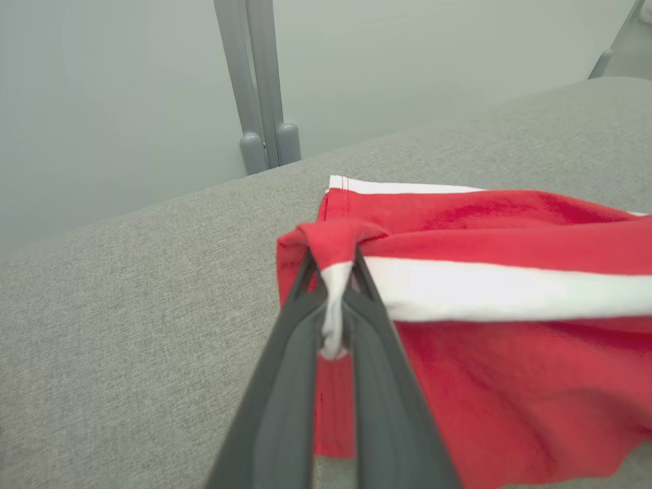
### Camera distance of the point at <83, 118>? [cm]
43.2 cm

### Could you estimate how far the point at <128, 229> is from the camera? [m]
0.264 m

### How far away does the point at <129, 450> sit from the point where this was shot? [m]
0.158 m

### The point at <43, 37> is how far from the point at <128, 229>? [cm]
29.6 cm

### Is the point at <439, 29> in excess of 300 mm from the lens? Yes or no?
yes

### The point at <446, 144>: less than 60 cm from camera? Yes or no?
yes

